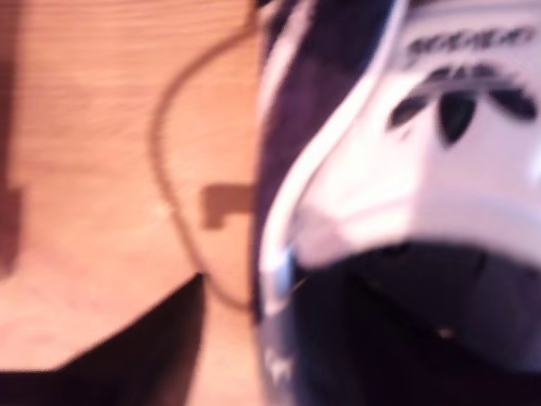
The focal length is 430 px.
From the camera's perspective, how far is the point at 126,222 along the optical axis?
0.179 m

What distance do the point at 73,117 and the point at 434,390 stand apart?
159 mm

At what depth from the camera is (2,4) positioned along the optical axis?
0.164m

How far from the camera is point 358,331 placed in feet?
0.372

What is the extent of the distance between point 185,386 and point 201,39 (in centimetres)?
11.9

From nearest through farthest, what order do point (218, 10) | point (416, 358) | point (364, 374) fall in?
point (416, 358) < point (364, 374) < point (218, 10)

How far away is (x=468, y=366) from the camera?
0.080 meters

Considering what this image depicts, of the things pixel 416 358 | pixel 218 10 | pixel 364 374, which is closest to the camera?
pixel 416 358

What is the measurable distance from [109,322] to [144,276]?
29 millimetres

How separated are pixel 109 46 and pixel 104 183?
0.054 metres

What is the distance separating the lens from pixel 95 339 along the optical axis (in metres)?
0.193

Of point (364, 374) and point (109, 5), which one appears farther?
point (109, 5)

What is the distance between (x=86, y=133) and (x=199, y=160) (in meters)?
0.047

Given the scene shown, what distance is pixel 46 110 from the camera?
17.2 centimetres

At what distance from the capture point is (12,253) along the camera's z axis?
18.8cm

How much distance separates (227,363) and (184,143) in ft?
0.317

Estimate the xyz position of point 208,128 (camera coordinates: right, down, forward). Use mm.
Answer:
(-24, -29, 167)

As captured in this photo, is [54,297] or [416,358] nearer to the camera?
[416,358]

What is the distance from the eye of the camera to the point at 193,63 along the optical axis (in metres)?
0.162

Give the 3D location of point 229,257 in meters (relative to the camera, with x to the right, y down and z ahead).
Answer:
(-0.017, 0.023, 0.178)

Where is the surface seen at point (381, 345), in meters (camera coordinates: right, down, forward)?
(0.025, 0.032, 0.098)

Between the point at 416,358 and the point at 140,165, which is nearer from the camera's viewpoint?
the point at 416,358

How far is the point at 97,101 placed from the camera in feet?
0.555
